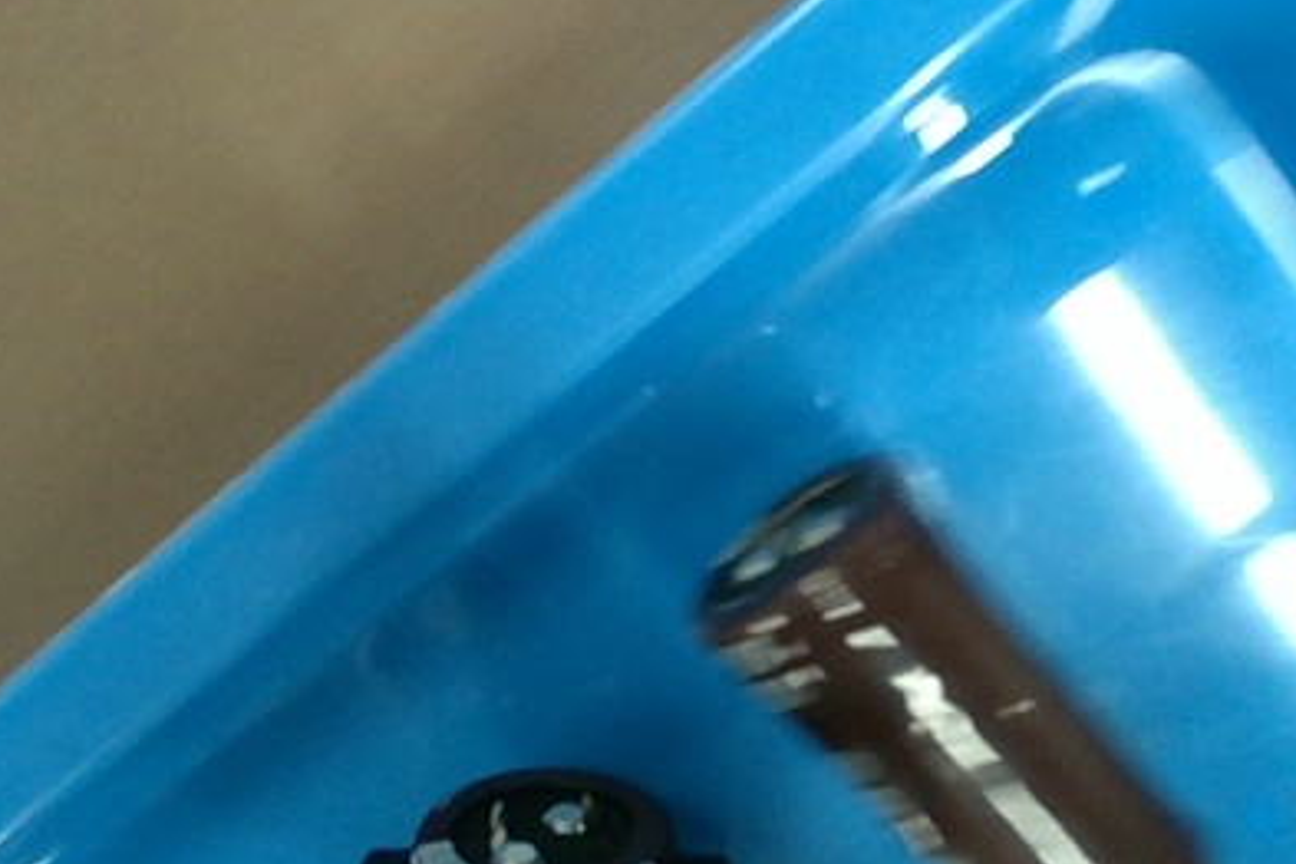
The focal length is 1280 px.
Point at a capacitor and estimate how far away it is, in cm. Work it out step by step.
Pixel: (835, 605)
Opposite edges: (884, 810), (1048, 676)
Size in the image = √((1048 − 884)² + (810 − 676)²) = 212 px
Actual size ≈ 2.3 cm
Depth = focal length × actual size / size in the image = 1280 × 2.3 / 212 = 13.9 cm
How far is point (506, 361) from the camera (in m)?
0.123
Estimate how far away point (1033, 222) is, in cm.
14.4
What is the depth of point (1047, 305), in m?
0.146
